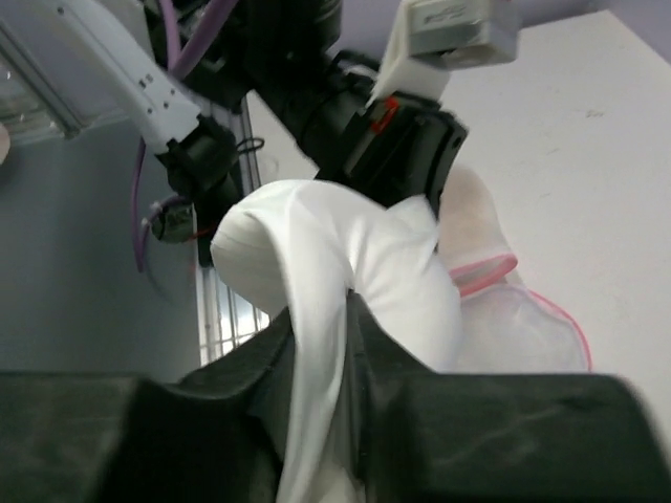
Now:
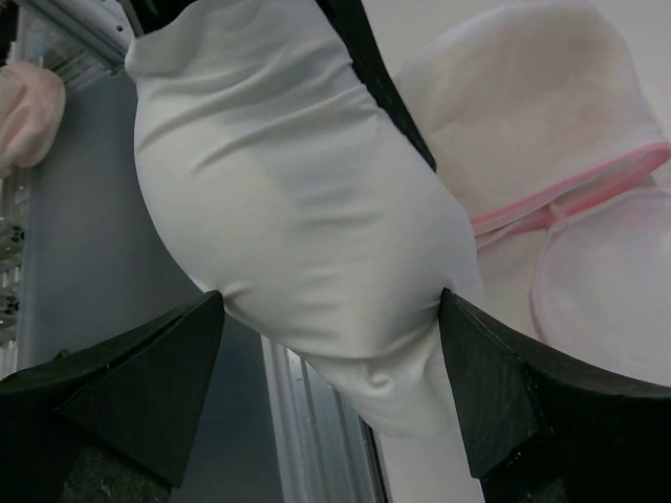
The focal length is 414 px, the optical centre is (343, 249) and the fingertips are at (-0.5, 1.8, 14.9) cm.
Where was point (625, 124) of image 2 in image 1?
[491, 241]
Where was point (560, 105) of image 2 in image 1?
[453, 223]
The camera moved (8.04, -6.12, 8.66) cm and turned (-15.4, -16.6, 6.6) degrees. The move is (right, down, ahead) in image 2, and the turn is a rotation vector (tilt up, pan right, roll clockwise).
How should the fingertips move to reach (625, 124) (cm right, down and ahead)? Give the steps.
Match in image 1: (491, 241)
Lens distortion: small
With the camera's turn undone = (491, 241) rotated by (15.4, 16.6, -6.6) degrees = (651, 85)
Shift in y = 85 − 124 = -39 px
Pixels from centre = 85 − 249 = -164 px
Depth = (focal length × move down − pixels from centre × move ahead) ÷ shift = (414 × (-6.12) − (-164) × 8.66) ÷ (-39) = (-2533.68 − (-1420.24)) ÷ (-39) = -1113.44 ÷ (-39) = 28.5 cm
Right of the camera ≈ 19.7 cm
Down from the camera ≈ -8.8 cm
From the fingertips = (right, down, depth) − fingertips = (19.7, -8.8, 28.5) − (-0.5, 1.8, 14.9) = (20.2, -10.6, 13.6) cm
Between the fingers? no
